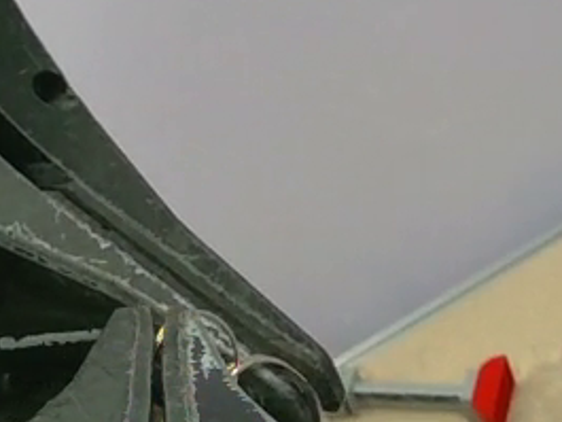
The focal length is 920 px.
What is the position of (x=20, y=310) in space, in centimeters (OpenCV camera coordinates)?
(-5.3, 2.0, 18.0)

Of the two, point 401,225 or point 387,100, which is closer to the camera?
point 387,100

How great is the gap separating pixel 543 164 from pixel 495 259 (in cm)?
10.4

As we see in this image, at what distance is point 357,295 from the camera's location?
907mm

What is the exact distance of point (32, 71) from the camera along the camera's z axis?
0.581ft

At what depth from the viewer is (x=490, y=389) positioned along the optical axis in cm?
73.7

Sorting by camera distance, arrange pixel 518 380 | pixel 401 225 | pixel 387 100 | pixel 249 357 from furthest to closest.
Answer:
pixel 401 225 > pixel 387 100 > pixel 518 380 > pixel 249 357

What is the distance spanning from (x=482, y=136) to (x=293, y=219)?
0.196 m

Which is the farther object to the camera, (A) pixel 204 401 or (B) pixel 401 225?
(B) pixel 401 225

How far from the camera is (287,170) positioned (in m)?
0.829

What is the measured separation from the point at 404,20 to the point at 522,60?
0.132 metres

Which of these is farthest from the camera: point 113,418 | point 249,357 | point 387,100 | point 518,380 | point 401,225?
point 401,225

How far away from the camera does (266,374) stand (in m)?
0.159

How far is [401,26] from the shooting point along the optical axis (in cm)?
81.5

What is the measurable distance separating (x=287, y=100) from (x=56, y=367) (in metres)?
0.638

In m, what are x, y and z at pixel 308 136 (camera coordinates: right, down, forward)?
(0.021, -0.065, 0.824)

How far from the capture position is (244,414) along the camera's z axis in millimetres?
98

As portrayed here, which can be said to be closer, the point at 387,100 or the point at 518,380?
the point at 518,380

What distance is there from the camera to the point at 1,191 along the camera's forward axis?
161 millimetres

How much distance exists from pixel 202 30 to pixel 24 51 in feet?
1.921

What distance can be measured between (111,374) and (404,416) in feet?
2.314

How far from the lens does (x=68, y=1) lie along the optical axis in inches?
27.65

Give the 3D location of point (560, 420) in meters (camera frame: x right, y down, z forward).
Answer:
(0.210, 0.160, 0.729)
